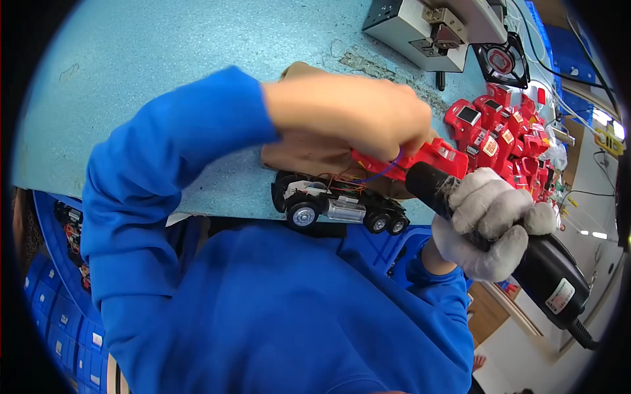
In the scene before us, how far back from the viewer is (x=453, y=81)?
0.27m

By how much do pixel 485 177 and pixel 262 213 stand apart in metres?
0.26

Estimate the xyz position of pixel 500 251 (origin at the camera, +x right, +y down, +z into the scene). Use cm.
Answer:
(10.5, 3.0, 8.2)

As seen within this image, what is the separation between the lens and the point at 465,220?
0.11 metres

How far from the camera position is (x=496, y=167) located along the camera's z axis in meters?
0.33

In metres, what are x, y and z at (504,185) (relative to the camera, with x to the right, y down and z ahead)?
(0.125, -0.011, 0.097)

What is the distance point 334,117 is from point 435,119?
0.29 metres

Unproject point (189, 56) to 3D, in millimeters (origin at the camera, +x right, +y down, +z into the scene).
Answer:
(-153, -165, 149)

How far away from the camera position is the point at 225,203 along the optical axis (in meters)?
0.25

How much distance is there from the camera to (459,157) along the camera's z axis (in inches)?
7.92

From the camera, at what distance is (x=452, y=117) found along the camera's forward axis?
0.935ft

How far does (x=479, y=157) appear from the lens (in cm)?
29.2

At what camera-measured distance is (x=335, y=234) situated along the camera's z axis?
0.36 metres

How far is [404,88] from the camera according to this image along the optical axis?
5.15 inches
